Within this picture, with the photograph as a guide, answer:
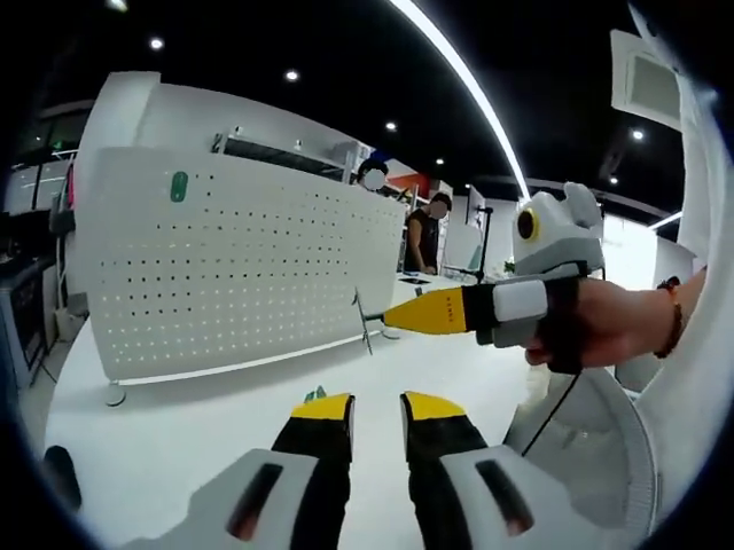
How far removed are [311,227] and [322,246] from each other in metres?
0.050

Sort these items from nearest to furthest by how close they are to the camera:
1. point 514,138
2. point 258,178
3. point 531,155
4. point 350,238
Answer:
point 258,178
point 350,238
point 514,138
point 531,155

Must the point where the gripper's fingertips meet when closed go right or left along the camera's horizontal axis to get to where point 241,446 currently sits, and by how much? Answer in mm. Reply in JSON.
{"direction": "left", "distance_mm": 164}

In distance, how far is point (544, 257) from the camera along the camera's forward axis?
147mm

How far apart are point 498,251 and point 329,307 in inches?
212.24

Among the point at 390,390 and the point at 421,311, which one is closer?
the point at 421,311

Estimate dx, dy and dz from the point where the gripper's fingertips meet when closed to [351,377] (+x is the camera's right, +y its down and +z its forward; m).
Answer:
(-0.039, 0.137, 0.319)

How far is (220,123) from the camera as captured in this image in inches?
73.79

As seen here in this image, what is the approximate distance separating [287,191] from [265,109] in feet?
9.555

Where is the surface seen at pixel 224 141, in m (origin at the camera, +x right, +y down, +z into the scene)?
(-1.284, -1.203, 1.545)

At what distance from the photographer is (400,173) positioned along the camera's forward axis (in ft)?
14.500

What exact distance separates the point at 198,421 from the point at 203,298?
7.57 inches

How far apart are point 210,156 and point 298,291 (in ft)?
0.986

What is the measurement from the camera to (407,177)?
14.856 ft

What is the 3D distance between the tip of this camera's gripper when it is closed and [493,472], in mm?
88

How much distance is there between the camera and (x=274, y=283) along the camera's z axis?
0.418 meters

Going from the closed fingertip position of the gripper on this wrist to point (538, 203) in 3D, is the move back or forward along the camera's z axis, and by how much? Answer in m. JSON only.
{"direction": "forward", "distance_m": 0.021}

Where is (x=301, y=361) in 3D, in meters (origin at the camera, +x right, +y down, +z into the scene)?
(-0.149, 0.168, 0.470)

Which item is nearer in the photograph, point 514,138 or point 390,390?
point 390,390

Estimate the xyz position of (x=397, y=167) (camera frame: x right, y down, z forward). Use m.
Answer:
(0.469, -2.176, 4.304)

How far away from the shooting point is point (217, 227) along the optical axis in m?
0.315

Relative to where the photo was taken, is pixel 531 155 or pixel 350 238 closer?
pixel 350 238

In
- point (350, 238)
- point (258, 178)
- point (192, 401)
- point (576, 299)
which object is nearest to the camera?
point (576, 299)

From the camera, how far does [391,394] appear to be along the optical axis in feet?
1.328

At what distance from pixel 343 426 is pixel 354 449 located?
24.7 cm

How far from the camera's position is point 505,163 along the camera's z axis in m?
3.886

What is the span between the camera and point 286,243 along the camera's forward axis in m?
0.416
